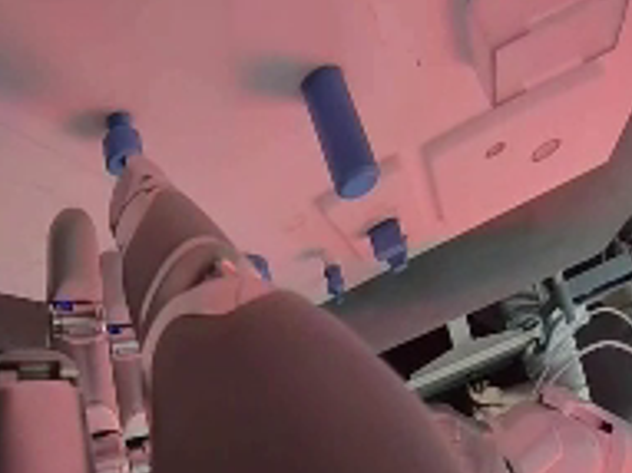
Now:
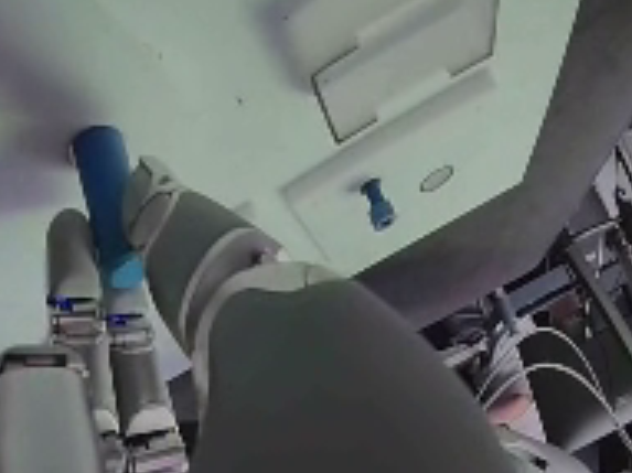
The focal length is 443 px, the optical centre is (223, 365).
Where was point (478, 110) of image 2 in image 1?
[586, 93]
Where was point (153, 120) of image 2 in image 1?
[362, 66]
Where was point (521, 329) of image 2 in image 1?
[578, 316]
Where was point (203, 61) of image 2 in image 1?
[405, 24]
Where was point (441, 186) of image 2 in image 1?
[547, 157]
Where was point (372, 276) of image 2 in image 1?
[468, 239]
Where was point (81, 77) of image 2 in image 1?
[315, 20]
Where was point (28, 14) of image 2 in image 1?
out of view
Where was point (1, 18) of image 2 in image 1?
out of view
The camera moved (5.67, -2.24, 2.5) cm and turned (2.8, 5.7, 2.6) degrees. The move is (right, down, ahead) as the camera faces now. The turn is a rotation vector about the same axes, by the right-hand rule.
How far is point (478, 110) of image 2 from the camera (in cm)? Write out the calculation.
In image 1: (586, 93)
Lens distortion: too large to triangulate
Estimated depth ≈ 19.0 cm
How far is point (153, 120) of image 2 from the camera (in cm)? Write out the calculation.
In image 1: (362, 66)
Lens distortion: too large to triangulate
Estimated depth ≈ 14.4 cm
